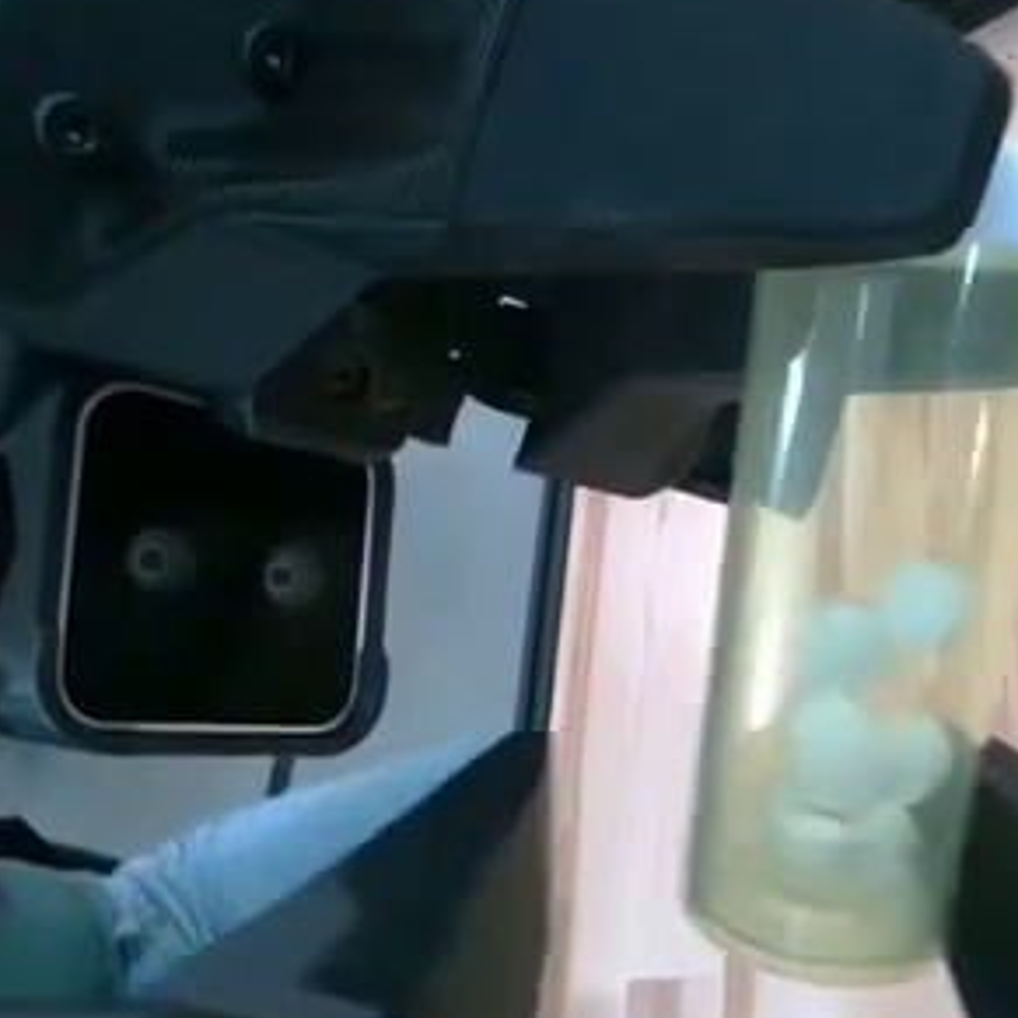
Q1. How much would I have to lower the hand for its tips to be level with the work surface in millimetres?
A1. 250

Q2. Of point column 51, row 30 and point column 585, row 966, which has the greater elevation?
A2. point column 51, row 30

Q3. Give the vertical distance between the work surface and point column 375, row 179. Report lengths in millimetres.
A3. 303

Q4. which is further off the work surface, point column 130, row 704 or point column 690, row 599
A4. point column 130, row 704

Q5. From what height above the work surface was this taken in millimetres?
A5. 336

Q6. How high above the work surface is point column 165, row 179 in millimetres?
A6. 311

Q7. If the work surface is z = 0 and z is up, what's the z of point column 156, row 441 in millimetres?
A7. 286

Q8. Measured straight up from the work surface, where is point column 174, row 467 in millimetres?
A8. 282

